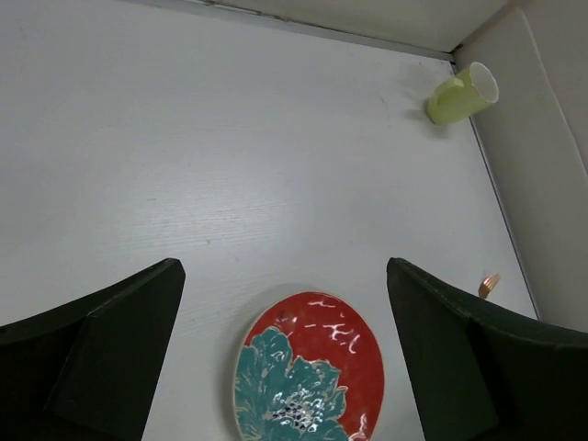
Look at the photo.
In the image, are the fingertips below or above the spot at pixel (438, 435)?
Above.
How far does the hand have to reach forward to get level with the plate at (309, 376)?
54 millimetres.
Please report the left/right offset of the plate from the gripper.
22 millimetres to the right.
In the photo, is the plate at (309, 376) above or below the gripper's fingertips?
Below.
